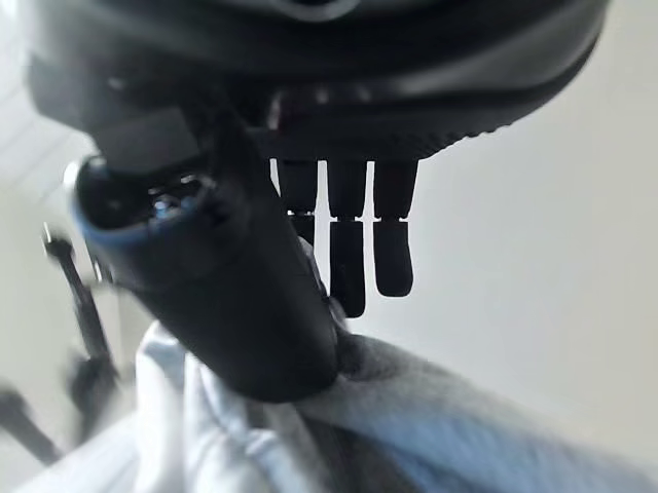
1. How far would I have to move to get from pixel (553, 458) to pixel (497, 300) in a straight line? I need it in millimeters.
436
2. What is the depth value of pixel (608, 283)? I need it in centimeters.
40.1
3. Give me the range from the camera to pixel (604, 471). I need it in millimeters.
64
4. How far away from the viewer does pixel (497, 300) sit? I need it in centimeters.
45.0
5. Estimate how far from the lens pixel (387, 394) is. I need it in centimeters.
7.6
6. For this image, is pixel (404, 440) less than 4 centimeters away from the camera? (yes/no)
No
